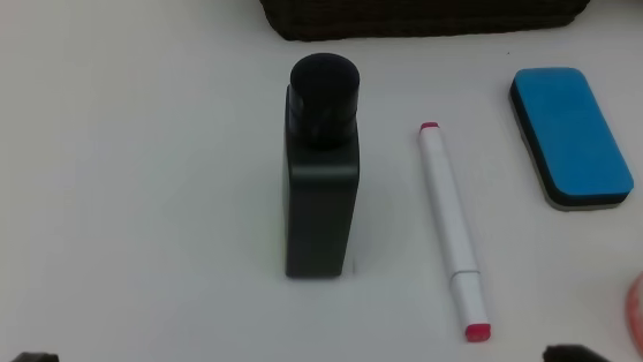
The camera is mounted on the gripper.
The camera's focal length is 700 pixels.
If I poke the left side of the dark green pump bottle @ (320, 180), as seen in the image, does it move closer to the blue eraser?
Yes

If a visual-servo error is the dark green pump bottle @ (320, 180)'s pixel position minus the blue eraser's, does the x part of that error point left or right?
Left

